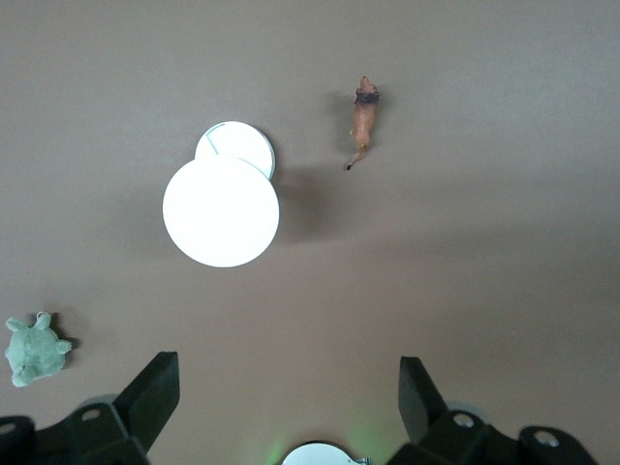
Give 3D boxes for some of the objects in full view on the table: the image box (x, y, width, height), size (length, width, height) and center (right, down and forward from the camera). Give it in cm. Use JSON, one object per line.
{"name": "brown toy animal", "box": [346, 77, 34, 93], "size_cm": [12.2, 3.1, 7.7], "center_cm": [7.5, -15.3, 54.9]}

